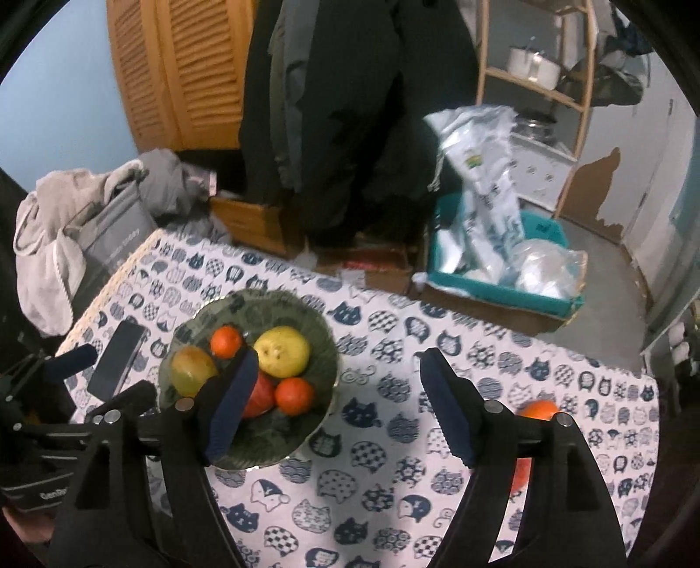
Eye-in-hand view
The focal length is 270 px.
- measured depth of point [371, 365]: 31.1 cm
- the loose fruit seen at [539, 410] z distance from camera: 23.1 cm
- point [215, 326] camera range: 38.9 cm
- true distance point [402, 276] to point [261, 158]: 46.9 cm
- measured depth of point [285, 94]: 42.4 cm
